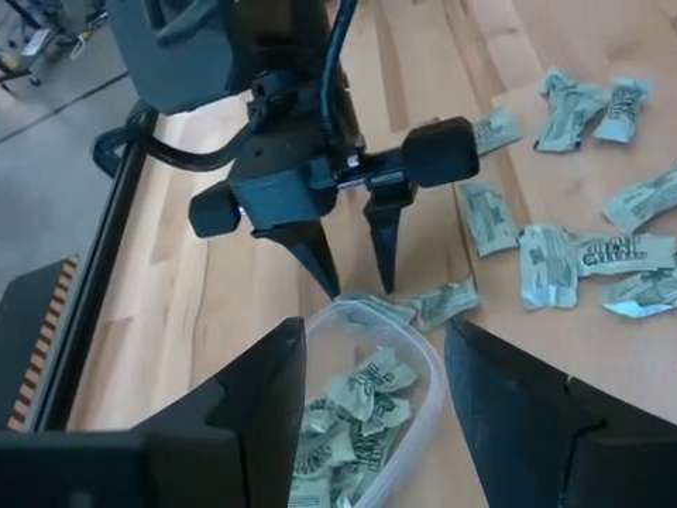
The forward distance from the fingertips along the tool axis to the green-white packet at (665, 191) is seven inches.
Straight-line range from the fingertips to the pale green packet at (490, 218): nine inches.
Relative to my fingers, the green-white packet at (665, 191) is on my right.
